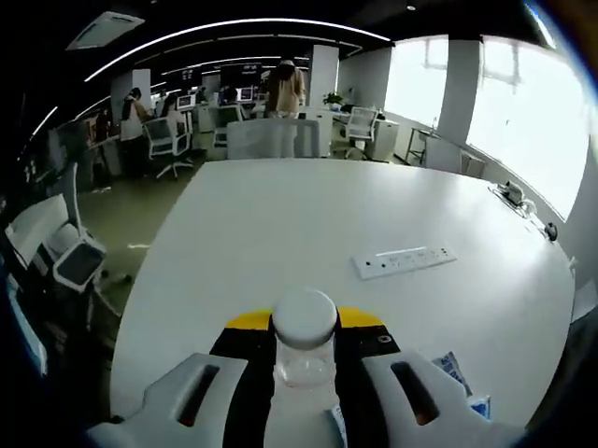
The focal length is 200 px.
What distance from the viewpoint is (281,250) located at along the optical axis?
1.277 feet

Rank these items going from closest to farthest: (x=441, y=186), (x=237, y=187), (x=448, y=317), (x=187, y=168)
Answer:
(x=448, y=317), (x=237, y=187), (x=441, y=186), (x=187, y=168)

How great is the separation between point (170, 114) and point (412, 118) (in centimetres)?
391.4

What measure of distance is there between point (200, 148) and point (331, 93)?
2.477 m

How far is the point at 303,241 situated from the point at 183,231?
28.5 cm

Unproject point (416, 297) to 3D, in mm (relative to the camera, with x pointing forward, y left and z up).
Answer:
(309, -209, -141)

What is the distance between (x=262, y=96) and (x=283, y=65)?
0.922m

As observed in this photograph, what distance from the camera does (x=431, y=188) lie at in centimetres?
71.7

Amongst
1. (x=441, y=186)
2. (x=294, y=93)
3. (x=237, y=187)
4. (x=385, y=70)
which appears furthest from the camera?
(x=385, y=70)

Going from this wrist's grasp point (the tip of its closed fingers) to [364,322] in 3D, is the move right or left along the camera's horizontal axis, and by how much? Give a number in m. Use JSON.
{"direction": "right", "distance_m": 0.032}

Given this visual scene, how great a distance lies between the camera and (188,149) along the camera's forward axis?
7.944ft

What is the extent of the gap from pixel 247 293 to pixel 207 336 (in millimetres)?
101

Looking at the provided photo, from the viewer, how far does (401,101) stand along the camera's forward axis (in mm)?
3067

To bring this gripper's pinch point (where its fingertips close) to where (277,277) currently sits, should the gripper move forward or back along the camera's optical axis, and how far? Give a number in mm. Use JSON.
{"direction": "forward", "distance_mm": 212}

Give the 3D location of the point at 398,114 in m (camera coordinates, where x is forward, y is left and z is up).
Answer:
(3.239, -1.891, 2.179)

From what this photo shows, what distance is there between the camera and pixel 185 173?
2.406m

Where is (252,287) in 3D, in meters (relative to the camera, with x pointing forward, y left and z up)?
(0.315, 0.088, -0.110)

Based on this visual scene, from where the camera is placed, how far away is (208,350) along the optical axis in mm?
215

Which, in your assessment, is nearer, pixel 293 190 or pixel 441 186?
pixel 293 190

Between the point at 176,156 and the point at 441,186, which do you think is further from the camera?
the point at 176,156

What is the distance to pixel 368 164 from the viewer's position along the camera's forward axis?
2.713ft

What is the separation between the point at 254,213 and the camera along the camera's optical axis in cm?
48.2

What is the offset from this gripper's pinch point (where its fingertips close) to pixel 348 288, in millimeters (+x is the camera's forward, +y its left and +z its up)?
(202, -78, -66)

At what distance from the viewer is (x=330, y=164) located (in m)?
0.781

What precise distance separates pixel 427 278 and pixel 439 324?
110 mm

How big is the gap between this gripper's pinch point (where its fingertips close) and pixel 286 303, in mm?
33

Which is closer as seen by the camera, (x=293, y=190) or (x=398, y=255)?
(x=398, y=255)
